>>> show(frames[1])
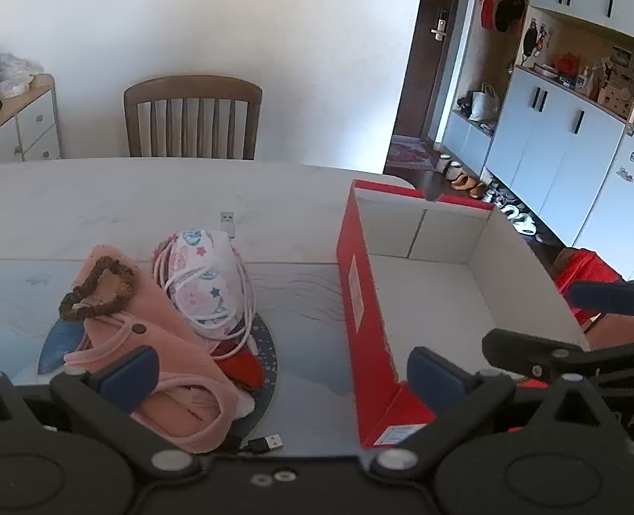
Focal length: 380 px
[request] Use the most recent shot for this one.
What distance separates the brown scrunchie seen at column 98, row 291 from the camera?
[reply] 30.3 cm
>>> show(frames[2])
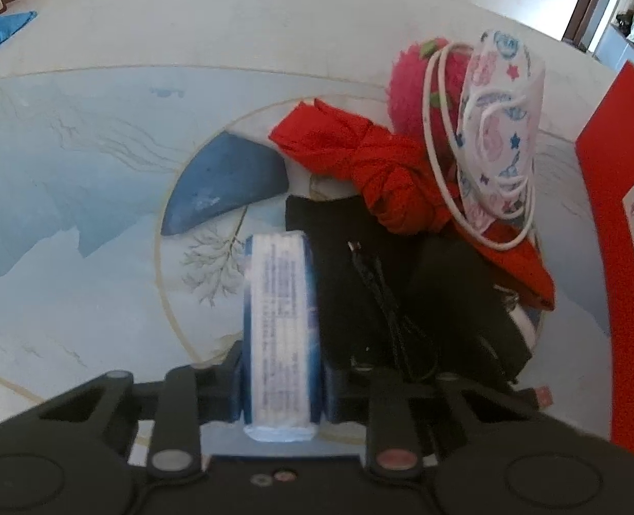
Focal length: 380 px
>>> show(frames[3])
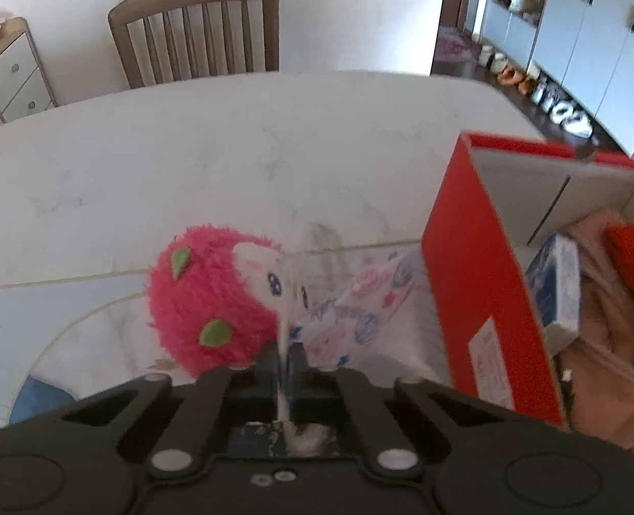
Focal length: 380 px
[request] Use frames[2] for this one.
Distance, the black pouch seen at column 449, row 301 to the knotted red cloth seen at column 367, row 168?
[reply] 7.9 cm
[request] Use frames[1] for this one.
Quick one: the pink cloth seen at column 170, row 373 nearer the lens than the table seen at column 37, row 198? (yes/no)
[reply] yes
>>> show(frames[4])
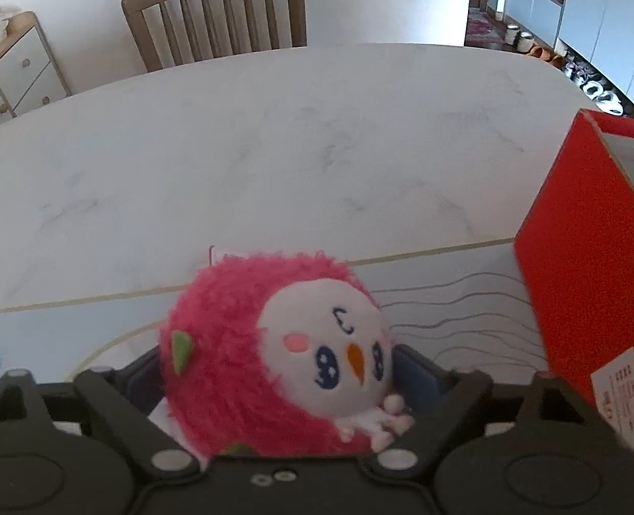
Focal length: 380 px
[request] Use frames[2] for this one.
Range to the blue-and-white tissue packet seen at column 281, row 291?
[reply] 12.9 cm
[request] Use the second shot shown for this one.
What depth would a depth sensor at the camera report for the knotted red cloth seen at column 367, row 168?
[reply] 19.2 cm
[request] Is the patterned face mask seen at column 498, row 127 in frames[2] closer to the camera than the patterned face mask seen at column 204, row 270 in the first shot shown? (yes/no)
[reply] yes
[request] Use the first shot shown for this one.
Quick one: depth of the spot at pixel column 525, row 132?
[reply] 205.1 cm
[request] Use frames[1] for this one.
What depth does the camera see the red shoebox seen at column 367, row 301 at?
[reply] 31.0 cm
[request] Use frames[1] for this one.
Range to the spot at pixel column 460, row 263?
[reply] 50.3 cm
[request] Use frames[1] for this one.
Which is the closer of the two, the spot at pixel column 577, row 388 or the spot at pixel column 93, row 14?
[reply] the spot at pixel column 577, row 388
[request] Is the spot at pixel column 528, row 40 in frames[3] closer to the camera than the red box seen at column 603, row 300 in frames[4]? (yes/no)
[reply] no
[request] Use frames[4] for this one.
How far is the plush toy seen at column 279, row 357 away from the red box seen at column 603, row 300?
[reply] 13.4 cm
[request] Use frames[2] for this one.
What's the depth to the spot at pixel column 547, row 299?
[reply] 16.8 cm
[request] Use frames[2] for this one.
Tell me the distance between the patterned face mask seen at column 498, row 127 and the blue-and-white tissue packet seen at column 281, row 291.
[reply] 13.9 cm
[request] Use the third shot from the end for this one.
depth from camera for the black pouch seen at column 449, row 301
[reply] 15.9 cm
